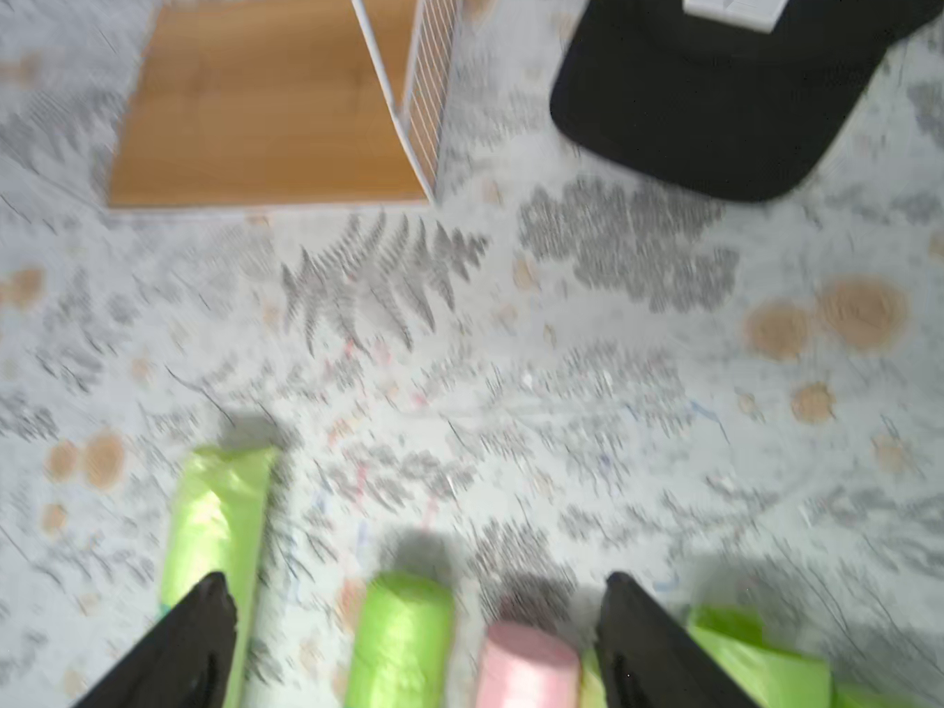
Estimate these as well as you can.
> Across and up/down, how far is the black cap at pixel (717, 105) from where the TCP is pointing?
Right by 0.176 m, up by 0.075 m
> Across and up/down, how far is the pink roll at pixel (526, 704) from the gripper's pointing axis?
Right by 0.050 m, down by 0.153 m
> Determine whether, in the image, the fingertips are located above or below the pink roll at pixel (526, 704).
Above
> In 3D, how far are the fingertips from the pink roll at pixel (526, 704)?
Around 0.172 m
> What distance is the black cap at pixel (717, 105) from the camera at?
Around 0.277 m
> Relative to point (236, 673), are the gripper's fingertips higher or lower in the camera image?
Higher
